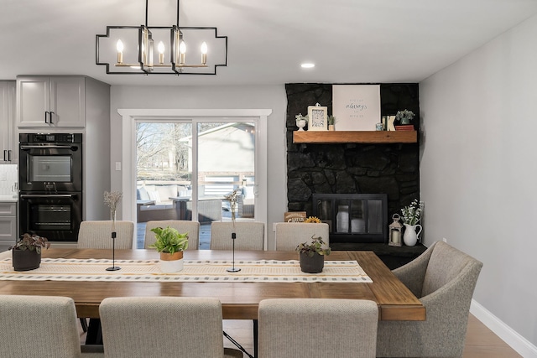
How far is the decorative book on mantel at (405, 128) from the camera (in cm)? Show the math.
Edge pixels: (394, 128), (414, 127)
True size: about 22.0 cm
Apparent size = sqrt((414 - 394)^2 + (128 - 127)^2) = 20 px
Focal length: about 430 px
Distance = focal length * true size / apparent size = 430 * 22.0 / 20 = 473.0 cm
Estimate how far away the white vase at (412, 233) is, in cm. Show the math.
Edge pixels: (412, 224), (412, 246)
True size: about 25.0 cm
Apparent size = 246 - 224 = 22 px
Distance = focal length * true size / apparent size = 430 * 25.0 / 22 = 488.6 cm
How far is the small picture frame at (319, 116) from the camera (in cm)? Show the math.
Edge pixels: (317, 105), (317, 130)
True size: about 29.4 cm
Apparent size = 130 - 105 = 25 px
Distance = focal length * true size / apparent size = 430 * 29.4 / 25 = 505.7 cm
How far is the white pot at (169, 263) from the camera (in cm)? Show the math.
Edge pixels: (159, 262), (183, 262)
True size: about 13.1 cm
Apparent size = 183 - 159 = 24 px
Distance = focal length * true size / apparent size = 430 * 13.1 / 24 = 234.7 cm
